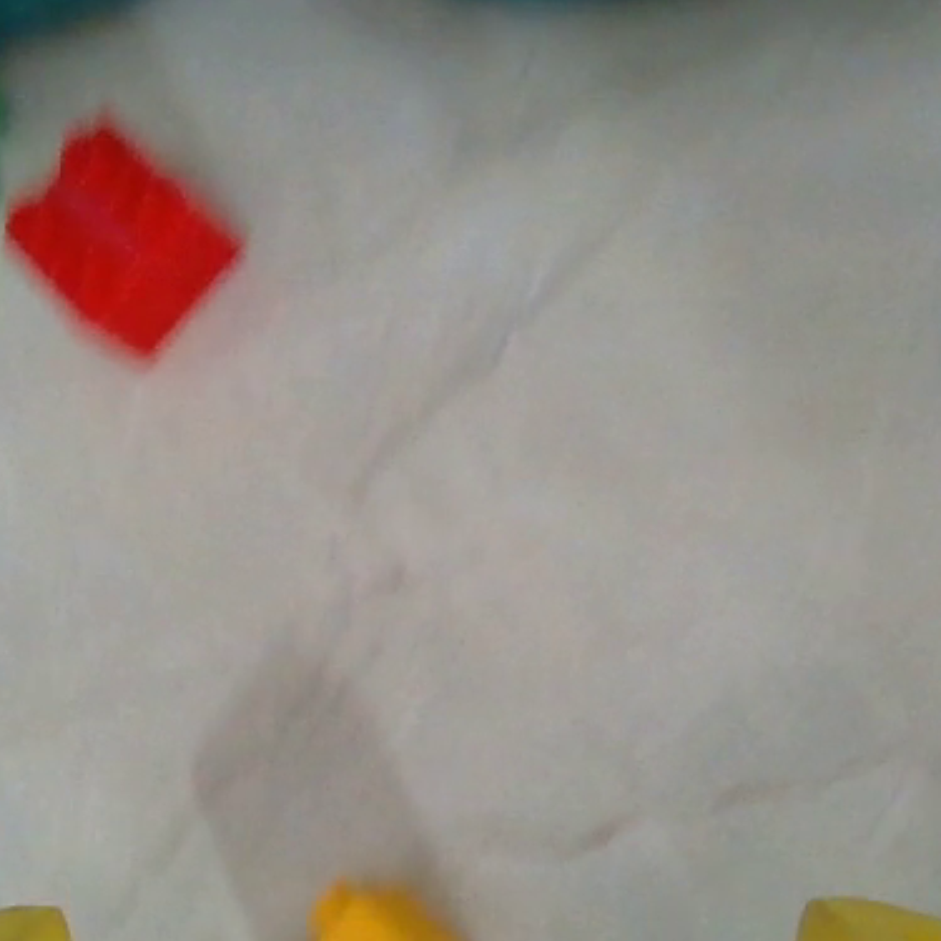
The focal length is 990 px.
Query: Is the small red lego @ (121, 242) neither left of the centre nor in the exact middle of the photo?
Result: No
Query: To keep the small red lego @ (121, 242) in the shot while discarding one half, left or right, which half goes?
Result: Right
